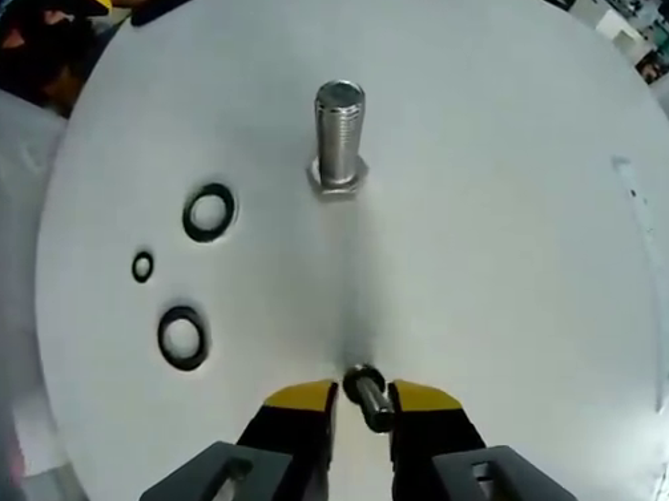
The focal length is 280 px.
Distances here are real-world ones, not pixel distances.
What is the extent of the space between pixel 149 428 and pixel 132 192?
153mm

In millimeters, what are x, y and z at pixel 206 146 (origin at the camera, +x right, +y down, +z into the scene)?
(-83, -68, 162)

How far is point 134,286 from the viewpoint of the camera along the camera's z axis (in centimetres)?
13.9

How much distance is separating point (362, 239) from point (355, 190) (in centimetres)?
2.7

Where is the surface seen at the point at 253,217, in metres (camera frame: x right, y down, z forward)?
(-0.044, -0.018, 0.149)

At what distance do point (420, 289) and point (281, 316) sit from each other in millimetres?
72

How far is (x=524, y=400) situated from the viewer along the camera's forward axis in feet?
0.401

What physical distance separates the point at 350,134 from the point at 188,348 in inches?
5.19

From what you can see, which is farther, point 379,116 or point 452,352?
point 379,116

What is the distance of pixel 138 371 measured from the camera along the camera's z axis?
12.6 centimetres

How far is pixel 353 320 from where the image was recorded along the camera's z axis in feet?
0.445

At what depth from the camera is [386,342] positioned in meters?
0.133

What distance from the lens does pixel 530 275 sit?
5.58 inches

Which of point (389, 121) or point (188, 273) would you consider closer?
point (188, 273)

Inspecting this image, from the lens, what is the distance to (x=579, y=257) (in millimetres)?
145

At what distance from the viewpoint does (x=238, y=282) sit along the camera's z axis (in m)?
0.140

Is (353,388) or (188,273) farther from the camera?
(188,273)
